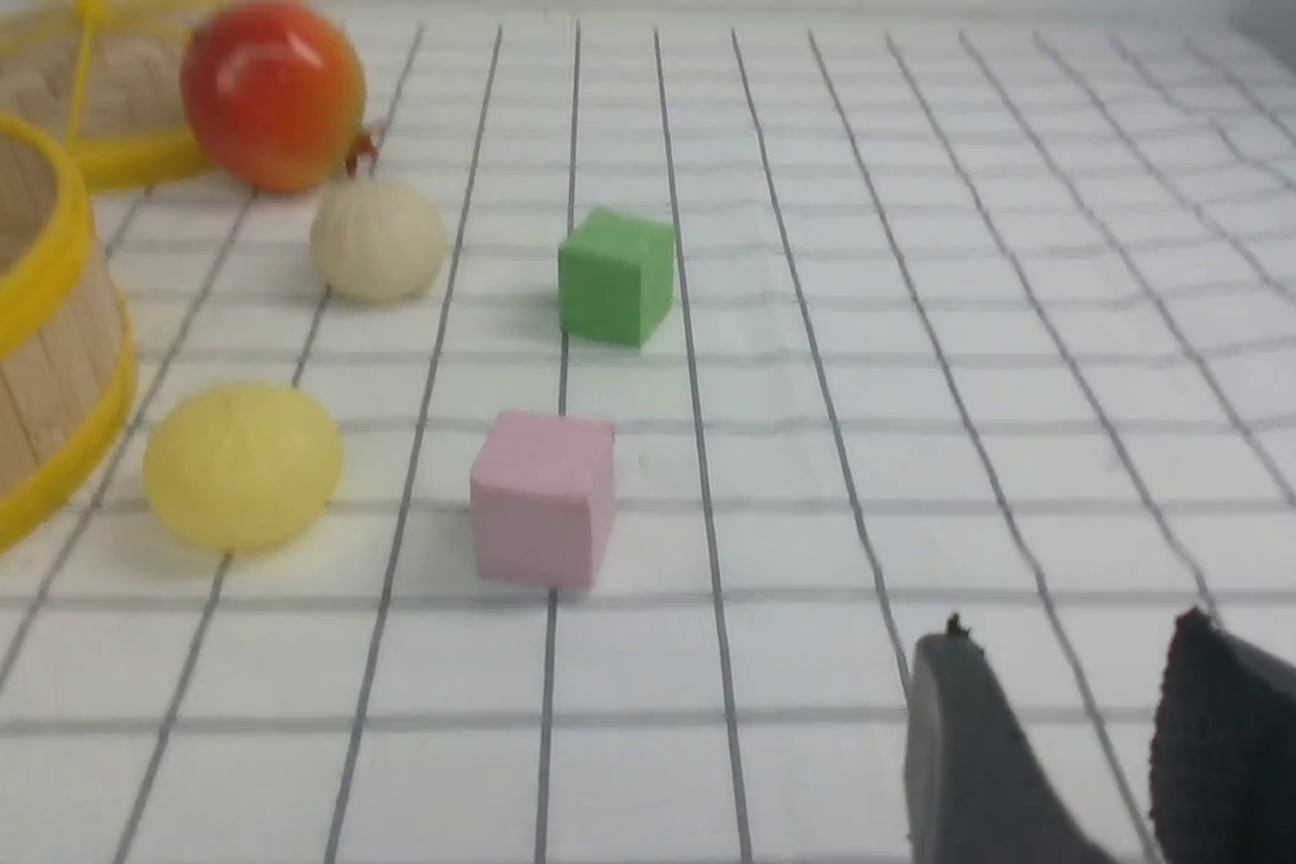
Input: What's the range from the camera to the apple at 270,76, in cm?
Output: 45 cm.
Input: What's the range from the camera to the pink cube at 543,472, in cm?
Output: 30 cm.
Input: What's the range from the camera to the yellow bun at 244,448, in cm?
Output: 31 cm.
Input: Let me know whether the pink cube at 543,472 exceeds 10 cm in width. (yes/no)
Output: No.
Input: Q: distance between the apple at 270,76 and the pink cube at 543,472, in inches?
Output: 10 in.
